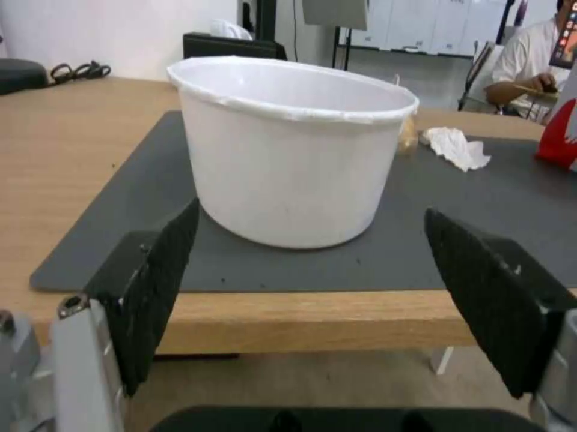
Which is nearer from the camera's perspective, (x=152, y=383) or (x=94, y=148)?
(x=94, y=148)

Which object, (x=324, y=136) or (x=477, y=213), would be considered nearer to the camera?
(x=324, y=136)

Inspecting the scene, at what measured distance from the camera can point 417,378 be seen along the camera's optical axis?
1.135 meters

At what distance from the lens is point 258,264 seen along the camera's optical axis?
0.764 feet

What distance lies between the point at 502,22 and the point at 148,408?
3703 mm

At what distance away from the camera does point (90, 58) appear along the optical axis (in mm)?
717

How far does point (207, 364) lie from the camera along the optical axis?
1093 mm

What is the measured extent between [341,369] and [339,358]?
4.3 cm

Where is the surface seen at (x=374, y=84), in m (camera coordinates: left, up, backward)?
(-0.100, 0.115, -0.336)

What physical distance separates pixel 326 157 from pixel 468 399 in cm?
122.9

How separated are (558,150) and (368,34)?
2458mm

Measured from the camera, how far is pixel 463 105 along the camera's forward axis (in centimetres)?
216.1

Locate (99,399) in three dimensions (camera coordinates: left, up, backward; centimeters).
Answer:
(3.8, -2.7, -5.8)

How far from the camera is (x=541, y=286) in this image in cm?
7.6

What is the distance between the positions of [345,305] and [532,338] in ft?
0.473

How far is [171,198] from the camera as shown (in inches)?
11.64

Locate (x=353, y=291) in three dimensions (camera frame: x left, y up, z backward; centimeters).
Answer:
(-5.0, -4.2, -22.3)

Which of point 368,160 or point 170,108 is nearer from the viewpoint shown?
point 368,160

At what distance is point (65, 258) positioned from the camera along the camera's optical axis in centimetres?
21.6

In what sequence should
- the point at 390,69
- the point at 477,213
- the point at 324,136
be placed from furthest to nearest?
the point at 390,69
the point at 477,213
the point at 324,136

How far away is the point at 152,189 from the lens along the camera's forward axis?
30.5cm

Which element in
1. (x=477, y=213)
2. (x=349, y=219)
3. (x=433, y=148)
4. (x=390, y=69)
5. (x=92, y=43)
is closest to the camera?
(x=349, y=219)

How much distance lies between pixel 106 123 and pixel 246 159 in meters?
0.364
